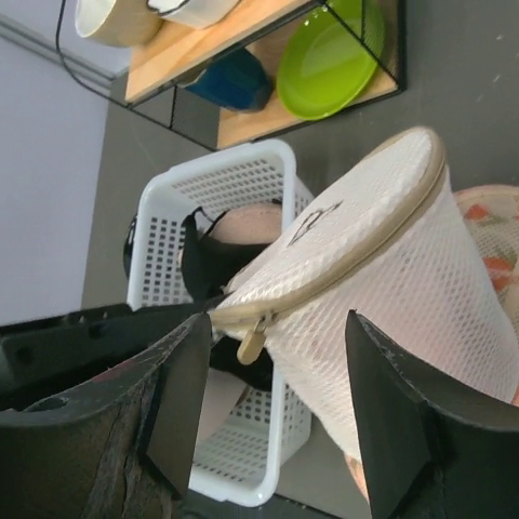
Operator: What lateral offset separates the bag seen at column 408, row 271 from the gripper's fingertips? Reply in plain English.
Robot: 6.0cm to the right, more or less.
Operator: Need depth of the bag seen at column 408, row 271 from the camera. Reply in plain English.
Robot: Maybe 20.0cm.
